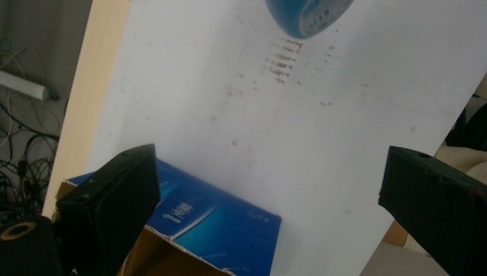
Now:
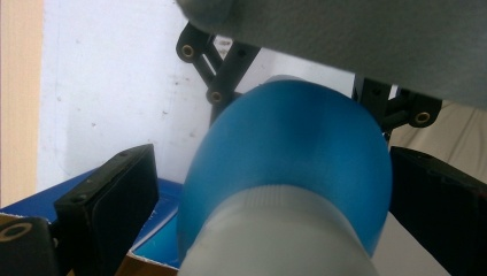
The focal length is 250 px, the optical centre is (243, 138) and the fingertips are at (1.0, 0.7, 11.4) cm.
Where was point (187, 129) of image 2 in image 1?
[231, 137]
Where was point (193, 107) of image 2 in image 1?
[240, 118]
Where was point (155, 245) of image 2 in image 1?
[192, 238]
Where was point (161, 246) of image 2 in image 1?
[197, 240]
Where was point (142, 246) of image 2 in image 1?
[182, 237]
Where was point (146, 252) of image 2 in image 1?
[184, 243]
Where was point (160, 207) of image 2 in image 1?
[199, 204]
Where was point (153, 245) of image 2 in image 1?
[190, 237]
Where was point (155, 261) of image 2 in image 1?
[192, 253]
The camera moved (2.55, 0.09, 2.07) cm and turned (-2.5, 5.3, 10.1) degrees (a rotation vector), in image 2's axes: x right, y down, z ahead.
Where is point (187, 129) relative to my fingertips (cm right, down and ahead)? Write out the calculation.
In image 1: (231, 137)
Lens distortion: small
With the camera's turn undone = (231, 137) rotated by (2.5, -5.3, -10.1) degrees = (207, 130)
Parallax in x = 207 - 187 = 20 px
Pixels from centre = 207 - 243 = -36 px
Depth = (focal length × move right - pixels from centre × move ahead) / parallax = (250 × 2.55 - (-36) × 2.07) / 20 = (637.5 - (-74.52)) / 20 = 712.02 / 20 = 35.6 cm
Right of the camera = (x - centre x) × depth / focal length = (187 - 243) × 35.6 / 250 = -8.0 cm
Down from the camera = (y - centre y) × depth / focal length = (129 - 138) × 35.6 / 250 = -1.3 cm
Offset = (right, down, depth) - fingertips = (-8.0, -1.3, 35.6) - (1.0, 0.7, 11.4) = (-9.0, -2.0, 24.2) cm
Would closing now pinch that exact spot? no
